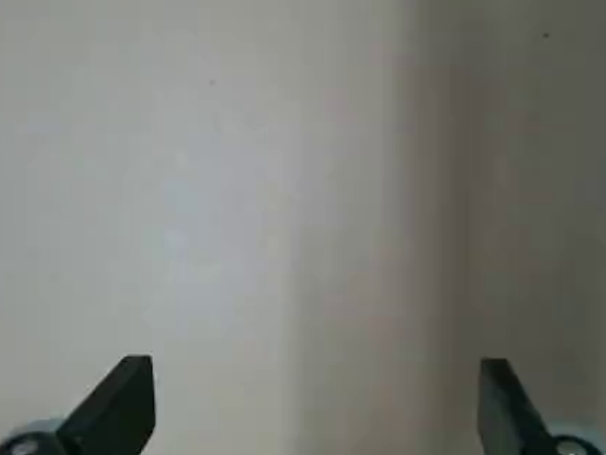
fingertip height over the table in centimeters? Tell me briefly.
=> The drop is 36.9 centimetres.
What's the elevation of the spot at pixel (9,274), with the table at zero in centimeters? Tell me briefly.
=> Its height is 0.0 centimetres.
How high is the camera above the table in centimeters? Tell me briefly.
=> The camera is at 50.9 centimetres.
